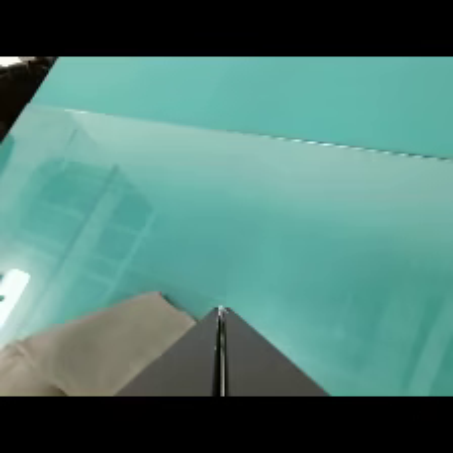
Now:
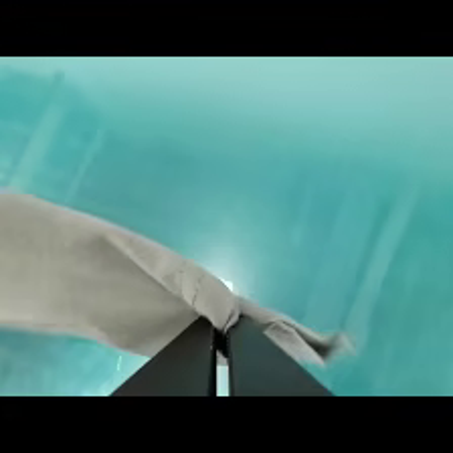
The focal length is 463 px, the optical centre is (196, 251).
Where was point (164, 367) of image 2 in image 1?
on the gripper
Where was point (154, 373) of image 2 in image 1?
on the gripper
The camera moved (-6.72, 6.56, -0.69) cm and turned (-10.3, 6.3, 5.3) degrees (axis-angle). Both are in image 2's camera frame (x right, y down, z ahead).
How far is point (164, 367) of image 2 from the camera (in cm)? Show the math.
Same point in image 1: it moves with the camera, so can't triangulate
Depth ≈ 11.8 cm
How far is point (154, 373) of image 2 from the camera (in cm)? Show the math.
Same point in image 1: it moves with the camera, so can't triangulate
Depth ≈ 11.5 cm
